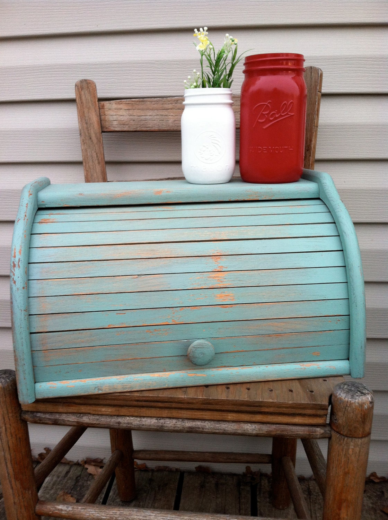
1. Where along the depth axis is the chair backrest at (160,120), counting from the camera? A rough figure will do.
100 cm
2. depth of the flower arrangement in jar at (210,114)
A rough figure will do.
83 cm
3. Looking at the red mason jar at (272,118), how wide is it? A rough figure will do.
9 cm
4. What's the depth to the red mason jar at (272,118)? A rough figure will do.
83 cm
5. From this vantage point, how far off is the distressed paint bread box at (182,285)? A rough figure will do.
76 cm
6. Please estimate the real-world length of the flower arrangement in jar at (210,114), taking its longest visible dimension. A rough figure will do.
21 cm
